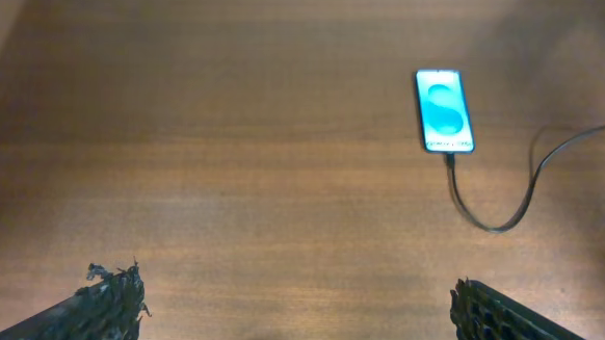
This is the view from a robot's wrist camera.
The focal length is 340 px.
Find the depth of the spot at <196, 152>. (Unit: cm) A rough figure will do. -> 52cm.
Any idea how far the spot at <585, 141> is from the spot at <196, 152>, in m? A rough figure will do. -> 0.61m.
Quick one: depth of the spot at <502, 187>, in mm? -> 496mm.
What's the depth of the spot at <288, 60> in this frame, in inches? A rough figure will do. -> 24in.
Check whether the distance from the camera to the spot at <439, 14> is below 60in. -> Yes.
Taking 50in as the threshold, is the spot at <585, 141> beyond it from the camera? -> No.
